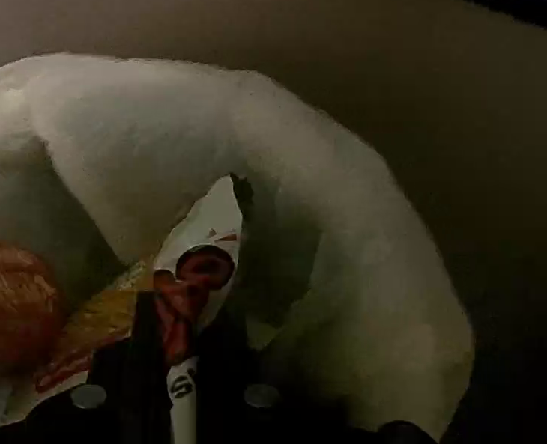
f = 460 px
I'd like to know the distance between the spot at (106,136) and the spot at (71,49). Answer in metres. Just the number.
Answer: 0.074
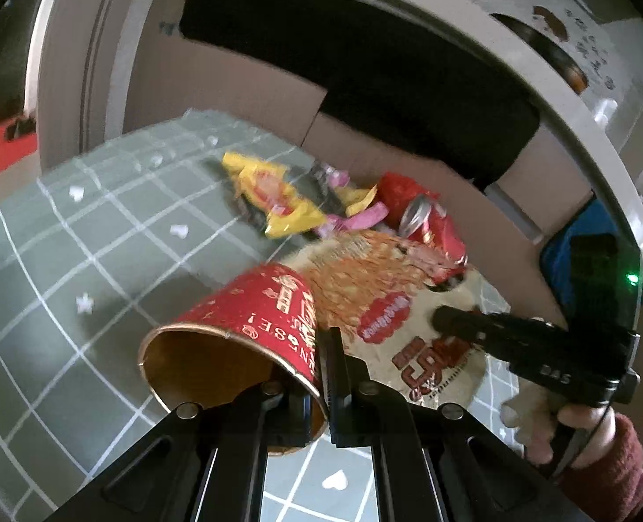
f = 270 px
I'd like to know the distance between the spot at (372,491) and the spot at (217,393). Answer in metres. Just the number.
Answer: 0.116
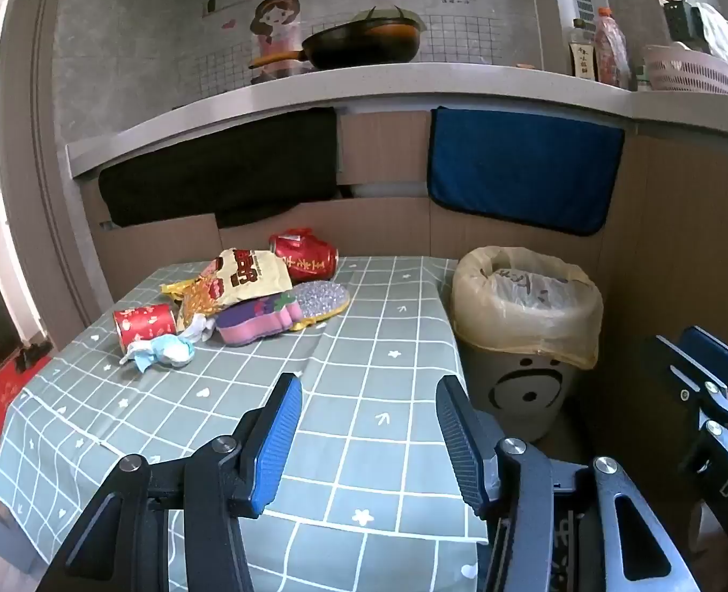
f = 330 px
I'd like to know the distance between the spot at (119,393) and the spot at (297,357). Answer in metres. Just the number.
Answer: 0.227
